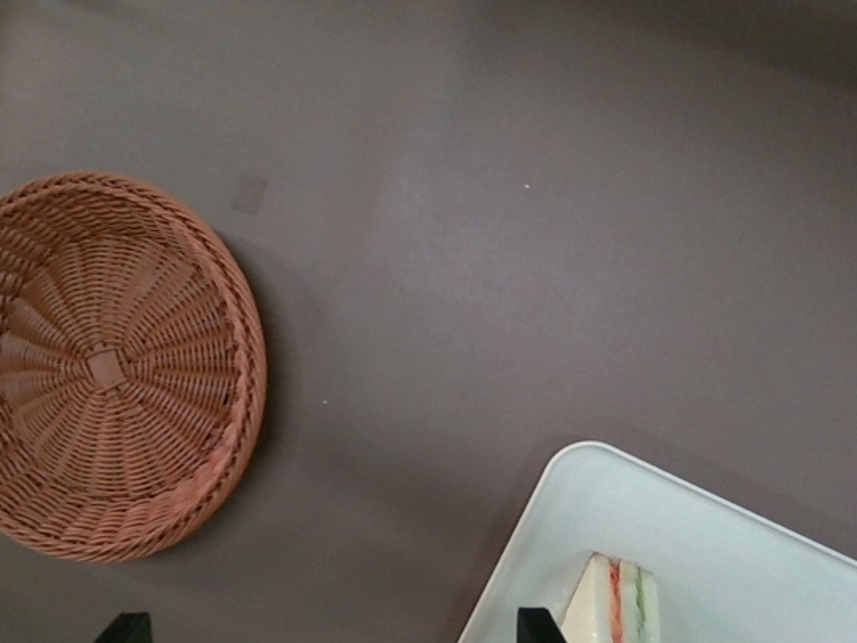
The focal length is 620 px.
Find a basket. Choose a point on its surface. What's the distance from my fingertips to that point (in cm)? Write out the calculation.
Where the fingertips would meet: at (330, 590), depth ≈ 16.3 cm
Basket: at (93, 351), depth ≈ 50.8 cm
Forward = object depth - fingertip depth = 50.8 - 16.3 = 34.5 cm
Right of the fingertips ≈ -22.1 cm
Down from the fingertips ≈ -8.6 cm
Distance = √(forward² + right² + down²) = √(34.5² + (-22.1)² + (-8.6)²) = 41.9 cm
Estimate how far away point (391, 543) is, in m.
0.49
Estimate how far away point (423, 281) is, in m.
0.47
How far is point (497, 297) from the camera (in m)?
0.46
